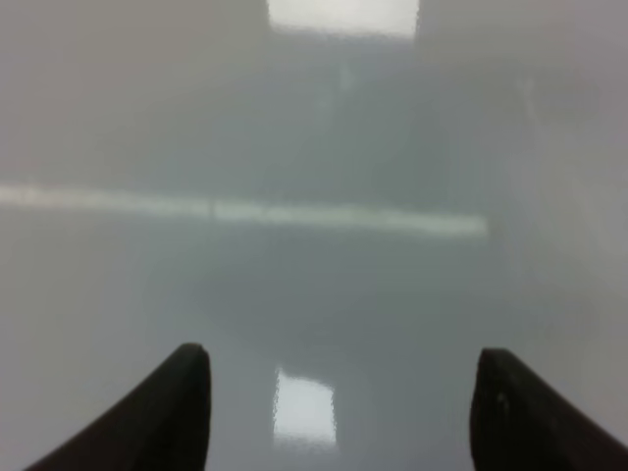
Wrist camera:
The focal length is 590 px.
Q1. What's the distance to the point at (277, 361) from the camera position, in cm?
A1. From the viewpoint of this photo, the point at (277, 361) is 27.8 cm away.

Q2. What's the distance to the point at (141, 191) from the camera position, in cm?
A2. From the viewpoint of this photo, the point at (141, 191) is 29.2 cm away.

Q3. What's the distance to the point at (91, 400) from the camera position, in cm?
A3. From the viewpoint of this photo, the point at (91, 400) is 27.9 cm away.

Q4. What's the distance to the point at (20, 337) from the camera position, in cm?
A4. From the viewpoint of this photo, the point at (20, 337) is 28.4 cm away.

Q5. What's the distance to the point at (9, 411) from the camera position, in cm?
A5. From the viewpoint of this photo, the point at (9, 411) is 28.0 cm away.

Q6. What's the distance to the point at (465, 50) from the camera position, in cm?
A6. From the viewpoint of this photo, the point at (465, 50) is 29.6 cm away.

